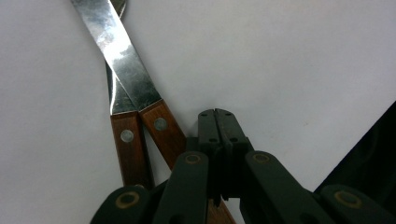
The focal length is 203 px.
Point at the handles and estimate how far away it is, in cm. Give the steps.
Position in the image: (161, 132)
Edge pixels: (154, 140), (178, 126)
Span in pixels = √((178 − 154)² + (140 − 126)²) = 28 px
Physical span ≈ 1.4 cm
Distance from the camera = focal length × physical span / span in pixels = 203 × 1.4 / 28 = 10.2 cm
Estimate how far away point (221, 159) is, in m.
0.073
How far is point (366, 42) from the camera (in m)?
0.119
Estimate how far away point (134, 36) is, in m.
0.098
